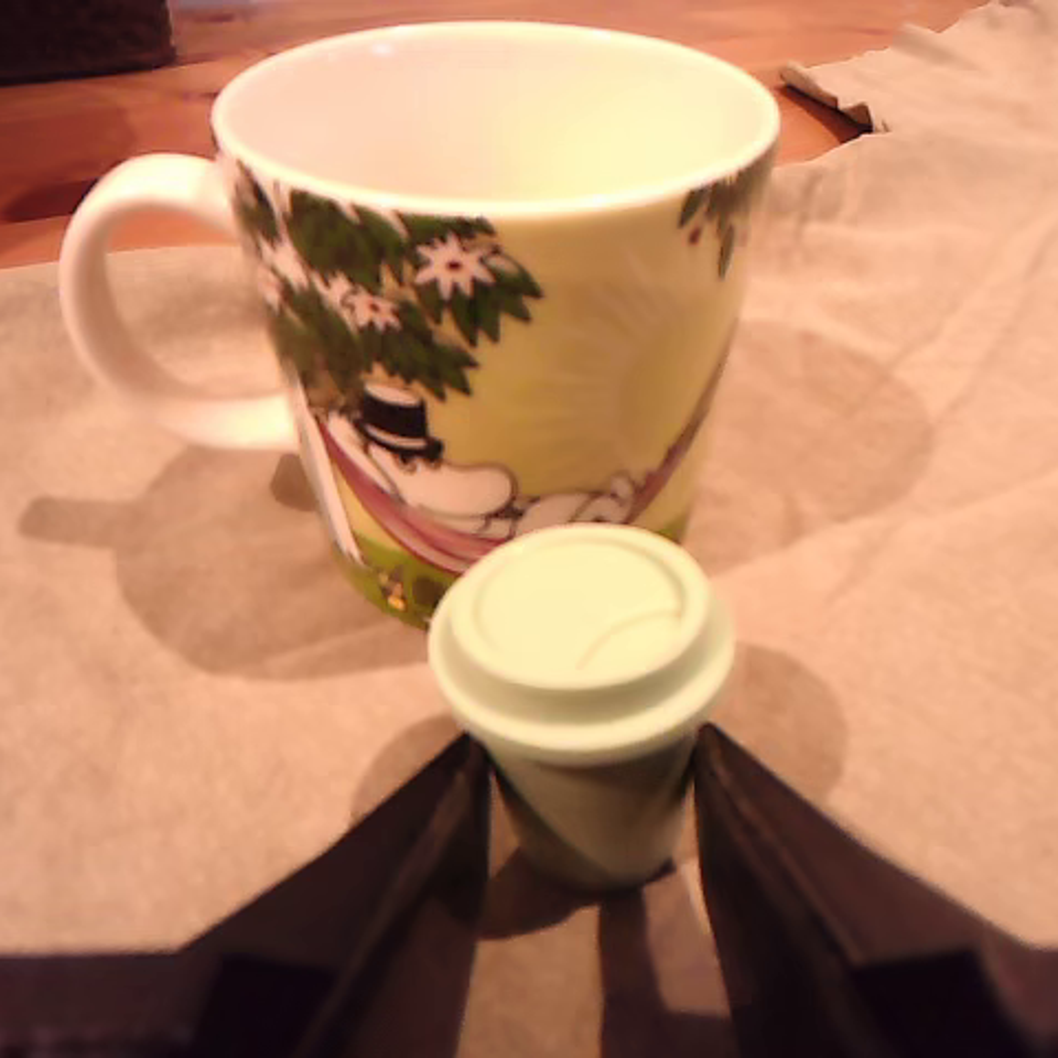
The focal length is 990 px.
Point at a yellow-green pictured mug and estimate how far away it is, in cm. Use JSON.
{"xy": [494, 289], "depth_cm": 12.1}
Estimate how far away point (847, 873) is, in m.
0.088
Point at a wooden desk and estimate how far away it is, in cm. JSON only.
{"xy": [12, 177], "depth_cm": 32.2}
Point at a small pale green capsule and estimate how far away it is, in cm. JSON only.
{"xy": [585, 684], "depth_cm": 10.3}
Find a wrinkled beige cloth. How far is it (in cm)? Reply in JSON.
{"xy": [984, 554], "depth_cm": 18.8}
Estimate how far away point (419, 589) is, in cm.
16.4
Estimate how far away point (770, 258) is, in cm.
27.6
